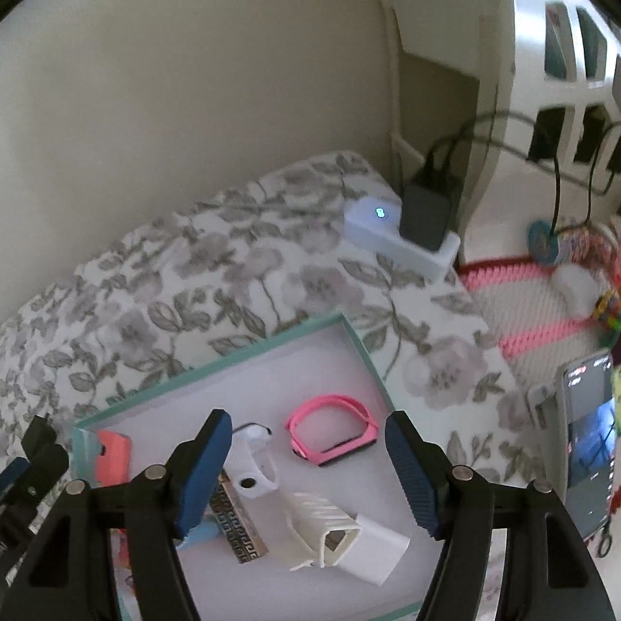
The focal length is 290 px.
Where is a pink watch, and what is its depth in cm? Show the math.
Pixel: (349, 404)
Edge pixels: (290, 444), (367, 410)
Apparent size = √((367 − 290)² + (444 − 410)²) = 84 px
Physical size ≈ 6.0 cm
Distance from the camera = focal length × physical size ÷ apparent size = 290 × 6.0 ÷ 84 = 20.7 cm
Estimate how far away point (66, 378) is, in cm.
28.4
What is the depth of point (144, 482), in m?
0.064
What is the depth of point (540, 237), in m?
0.235
